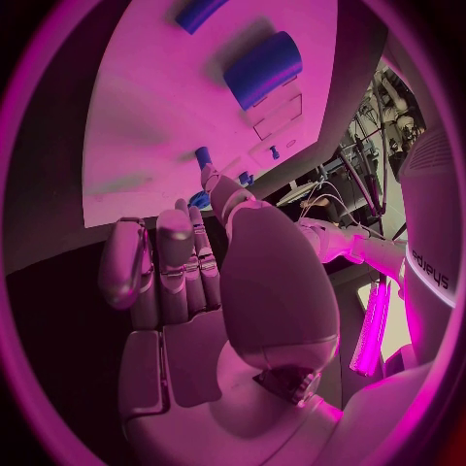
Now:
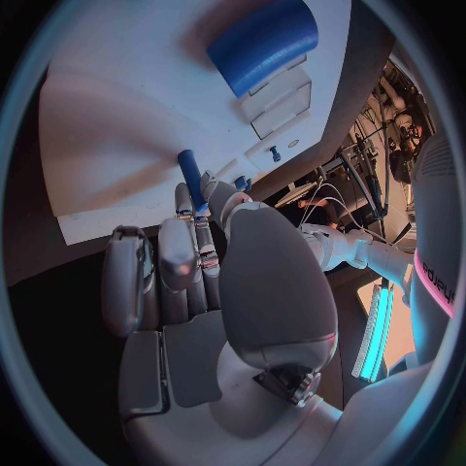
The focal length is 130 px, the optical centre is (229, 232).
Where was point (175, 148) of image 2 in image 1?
[193, 144]
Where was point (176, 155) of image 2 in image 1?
[194, 151]
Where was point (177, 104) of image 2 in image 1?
[198, 111]
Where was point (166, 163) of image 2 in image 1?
[185, 157]
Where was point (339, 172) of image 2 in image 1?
[340, 172]
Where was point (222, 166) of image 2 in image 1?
[229, 162]
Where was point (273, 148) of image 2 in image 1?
[272, 147]
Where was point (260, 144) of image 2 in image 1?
[261, 144]
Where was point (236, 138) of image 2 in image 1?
[241, 138]
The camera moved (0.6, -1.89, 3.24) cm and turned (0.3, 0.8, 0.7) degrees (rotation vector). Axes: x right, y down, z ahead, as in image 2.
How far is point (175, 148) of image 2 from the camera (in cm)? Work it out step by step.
Same point in image 1: (193, 144)
Lens distortion: too large to triangulate
Depth by eye ≈ 11.5 cm
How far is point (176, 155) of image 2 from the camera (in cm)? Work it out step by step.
Same point in image 1: (194, 151)
Lens distortion: too large to triangulate
Depth by eye ≈ 12.4 cm
